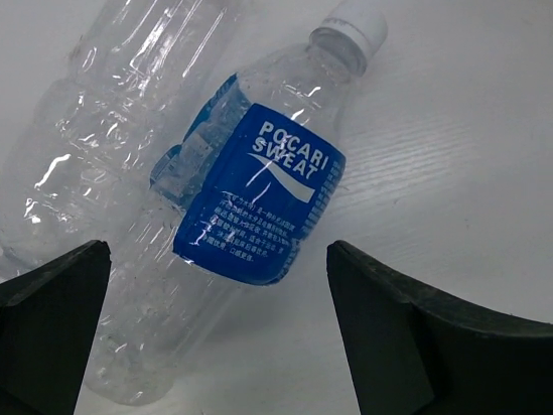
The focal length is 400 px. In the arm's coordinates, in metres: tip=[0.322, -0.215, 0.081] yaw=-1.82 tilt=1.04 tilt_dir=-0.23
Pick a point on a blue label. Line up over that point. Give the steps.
Blue label: at (261, 194)
Going straight down, the gripper lands at: (218, 248)
Error right in the picture ≈ 0.017 m
Error up in the picture ≈ 0.020 m
Picture right, in the arm's axes = (cos(yaw), sin(yaw)) = (cos(-1.82), sin(-1.82)) = (-0.247, -0.969)
Picture up, in the arm's axes = (-sin(yaw), cos(yaw)) = (0.969, -0.247)
Move = error right × picture right + error up × picture up = 0.017 × (-0.247, -0.969) + 0.020 × (0.969, -0.247) = (0.015, -0.021) m
Goal = tip + move = (0.322, -0.215) + (0.015, -0.021) = (0.337, -0.236) m
Length of the move = √(0.015² + (-0.021)²) = 0.026 m
Lined up before moving (within 0.02 m)? 0.026 ≥ 0.02, so no
